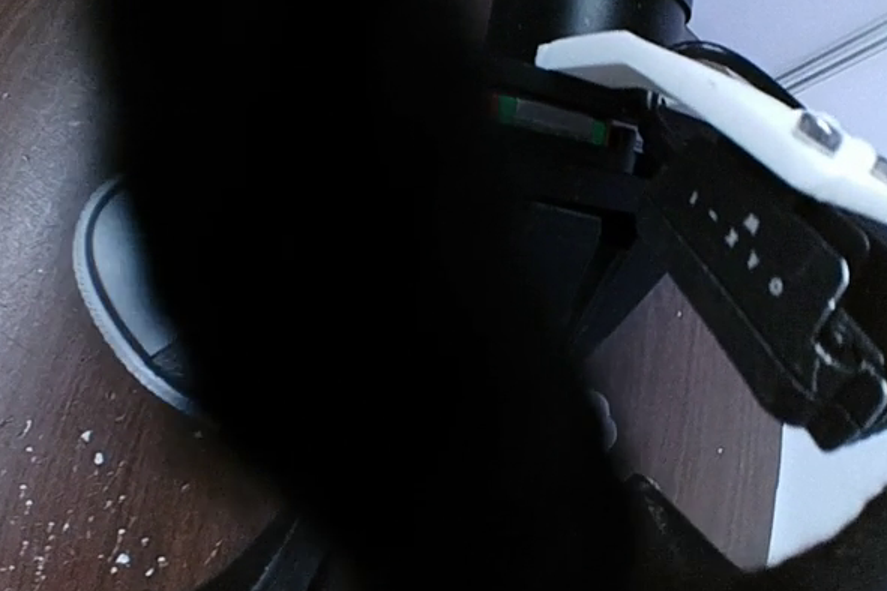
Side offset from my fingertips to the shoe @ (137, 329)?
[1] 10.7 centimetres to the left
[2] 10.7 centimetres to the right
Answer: 1
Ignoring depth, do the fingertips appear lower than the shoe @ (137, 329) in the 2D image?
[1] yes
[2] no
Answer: 1
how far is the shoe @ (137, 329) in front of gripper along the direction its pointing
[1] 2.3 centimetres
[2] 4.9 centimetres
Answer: 2
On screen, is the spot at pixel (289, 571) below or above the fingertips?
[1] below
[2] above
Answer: 1
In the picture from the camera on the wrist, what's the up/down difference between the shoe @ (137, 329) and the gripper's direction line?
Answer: 0.4 centimetres up.
